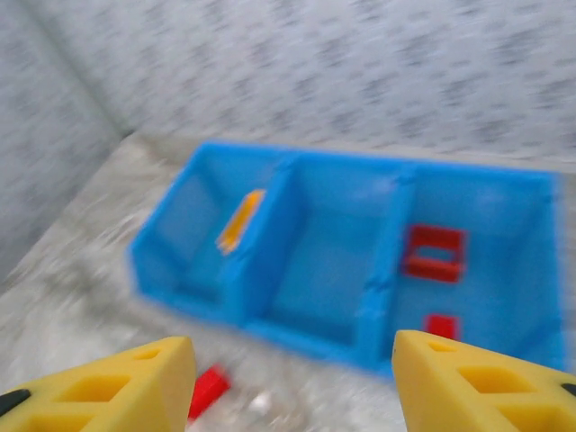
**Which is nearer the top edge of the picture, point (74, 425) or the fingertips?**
the fingertips

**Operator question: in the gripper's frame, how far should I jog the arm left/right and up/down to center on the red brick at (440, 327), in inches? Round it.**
right 7 in; down 8 in

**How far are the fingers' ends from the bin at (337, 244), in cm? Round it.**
roughly 41 cm

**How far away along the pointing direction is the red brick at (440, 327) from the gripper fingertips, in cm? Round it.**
roughly 23 cm

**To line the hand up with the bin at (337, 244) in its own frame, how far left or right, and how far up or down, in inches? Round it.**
right 3 in; down 7 in

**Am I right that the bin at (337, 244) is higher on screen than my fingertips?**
yes

